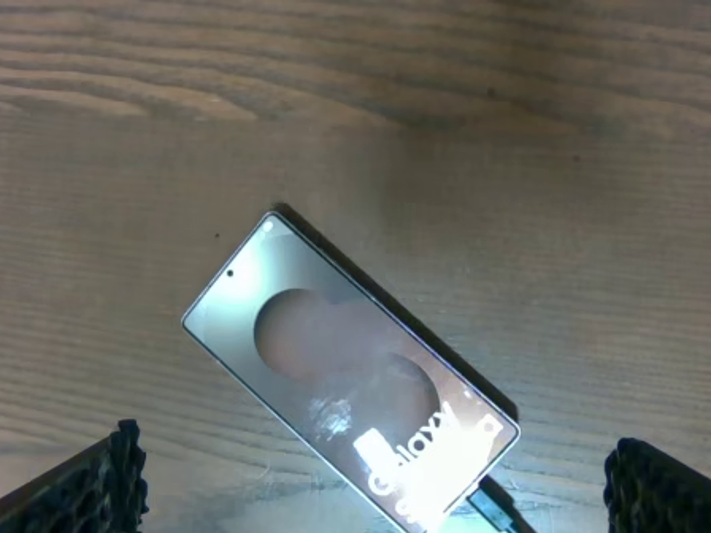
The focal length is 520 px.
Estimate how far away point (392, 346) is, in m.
0.248
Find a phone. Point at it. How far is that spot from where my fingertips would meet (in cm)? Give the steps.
Where the fingertips would meet: at (384, 468), depth: about 9.5 cm
Phone: at (345, 373), depth: about 25.1 cm
Ahead = object depth - fingertip depth = 25.1 - 9.5 = 15.6 cm
Right of the fingertips: about -2.1 cm
Down from the fingertips: about 0.9 cm
Distance = sqrt(ahead^2 + right^2 + down^2) = sqrt(15.6^2 + (-2.1)^2 + 0.9^2) = 15.8 cm
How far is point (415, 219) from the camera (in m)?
0.256
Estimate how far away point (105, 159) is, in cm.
27.3
